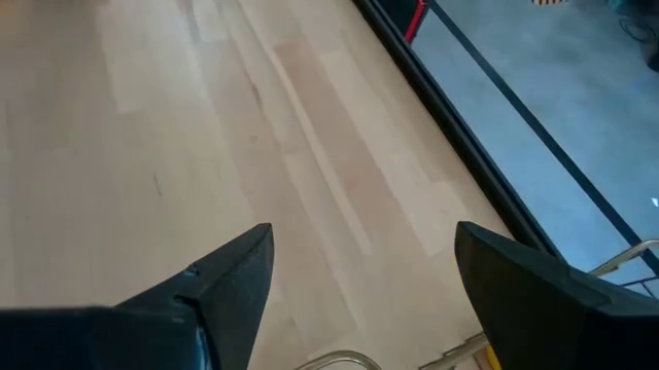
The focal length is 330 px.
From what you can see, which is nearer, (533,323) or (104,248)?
(533,323)

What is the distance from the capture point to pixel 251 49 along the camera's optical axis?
41.7 cm

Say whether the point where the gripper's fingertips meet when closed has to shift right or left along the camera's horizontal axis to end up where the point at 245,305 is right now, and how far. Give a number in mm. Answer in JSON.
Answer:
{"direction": "left", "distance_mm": 31}

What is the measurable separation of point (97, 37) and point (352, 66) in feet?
1.003

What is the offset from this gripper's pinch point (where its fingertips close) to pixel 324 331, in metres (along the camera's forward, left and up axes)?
(0.170, 0.013, -0.106)

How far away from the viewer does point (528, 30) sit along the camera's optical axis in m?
2.058

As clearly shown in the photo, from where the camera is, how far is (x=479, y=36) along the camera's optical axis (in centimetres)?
194.2

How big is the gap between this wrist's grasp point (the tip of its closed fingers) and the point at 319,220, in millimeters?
217

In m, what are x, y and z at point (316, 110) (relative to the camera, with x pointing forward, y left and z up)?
(0.388, 0.013, 0.085)

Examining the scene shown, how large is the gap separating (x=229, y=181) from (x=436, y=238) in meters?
0.214

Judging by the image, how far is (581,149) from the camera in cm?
164.4

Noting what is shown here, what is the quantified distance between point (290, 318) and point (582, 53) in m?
2.529

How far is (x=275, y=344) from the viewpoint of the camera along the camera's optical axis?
269 millimetres

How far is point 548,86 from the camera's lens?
182.9cm

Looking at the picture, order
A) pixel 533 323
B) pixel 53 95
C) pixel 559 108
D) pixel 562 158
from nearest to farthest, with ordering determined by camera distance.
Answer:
1. pixel 533 323
2. pixel 53 95
3. pixel 562 158
4. pixel 559 108

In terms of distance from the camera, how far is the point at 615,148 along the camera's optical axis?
1689 millimetres

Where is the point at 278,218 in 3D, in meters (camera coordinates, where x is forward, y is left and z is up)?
(0.319, 0.047, -0.034)

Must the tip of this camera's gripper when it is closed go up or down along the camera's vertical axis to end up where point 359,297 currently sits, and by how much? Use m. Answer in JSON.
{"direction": "down", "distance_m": 0.083}

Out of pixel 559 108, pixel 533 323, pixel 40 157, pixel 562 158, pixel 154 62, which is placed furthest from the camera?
pixel 559 108

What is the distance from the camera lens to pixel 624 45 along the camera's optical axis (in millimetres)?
2136

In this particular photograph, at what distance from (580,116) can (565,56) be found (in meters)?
0.486

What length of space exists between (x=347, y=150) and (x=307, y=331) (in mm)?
188

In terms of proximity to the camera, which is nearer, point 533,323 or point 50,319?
point 50,319

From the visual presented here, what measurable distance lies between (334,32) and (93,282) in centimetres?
39.7

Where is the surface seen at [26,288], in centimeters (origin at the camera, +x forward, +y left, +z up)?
(25.9, 23.6, -8.2)

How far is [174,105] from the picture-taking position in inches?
14.19

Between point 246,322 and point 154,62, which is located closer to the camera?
point 246,322
